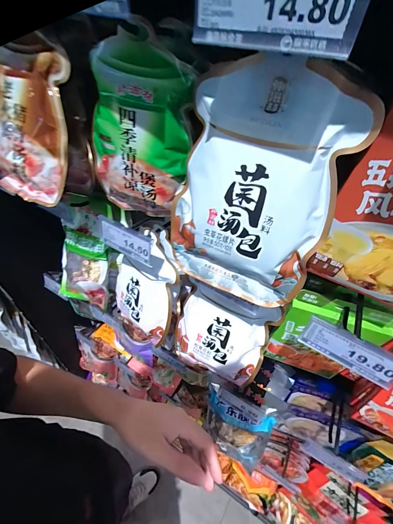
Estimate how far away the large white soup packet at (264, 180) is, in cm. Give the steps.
Edge pixels: (314, 58), (203, 282)
True span ≈ 25.7 cm
Span in the image = √((314 - 203)² + (282 - 58)²) = 250 px
Focal length ≈ 250 px
Distance = focal length · true span / span in the image = 250 · 25.7 / 250 = 25.7 cm
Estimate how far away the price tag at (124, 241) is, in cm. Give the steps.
Edge pixels: (98, 216), (152, 267)
True span ≈ 11.2 cm
Span in the image = √((152 - 98)² + (267 - 216)²) = 74 px
Distance = focal length · true span / span in the image = 250 · 11.2 / 74 = 37.8 cm
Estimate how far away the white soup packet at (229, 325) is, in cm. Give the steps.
Edge pixels: (180, 317), (267, 345)
True span ≈ 16.2 cm
Span in the image = √((267 - 180)² + (345 - 317)²) = 91 px
Distance = focal length · true span / span in the image = 250 · 16.2 / 91 = 44.5 cm
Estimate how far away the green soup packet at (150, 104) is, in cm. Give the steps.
Edge pixels: (137, 17), (137, 210)
True span ≈ 25.0 cm
Span in the image = 210 - 17 = 193 px
Distance = focal length · true span / span in the image = 250 · 25.0 / 193 = 32.4 cm
